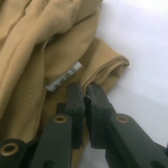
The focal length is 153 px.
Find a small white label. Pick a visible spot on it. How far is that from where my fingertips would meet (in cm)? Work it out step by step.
Where the fingertips would meet: at (81, 92), depth ~ 11.2 cm
Small white label: at (63, 81), depth ~ 9.9 cm
Forward = object depth - fingertip depth = 9.9 - 11.2 = -1.3 cm
Right of the fingertips ~ -1.3 cm
Down from the fingertips ~ -0.8 cm
Straight-line distance = sqrt(forward**2 + right**2 + down**2) = sqrt((-1.3)**2 + (-1.3)**2 + (-0.8)**2) = 2.0 cm
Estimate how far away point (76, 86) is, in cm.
9.6
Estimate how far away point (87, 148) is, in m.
0.092
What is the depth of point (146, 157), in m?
0.048
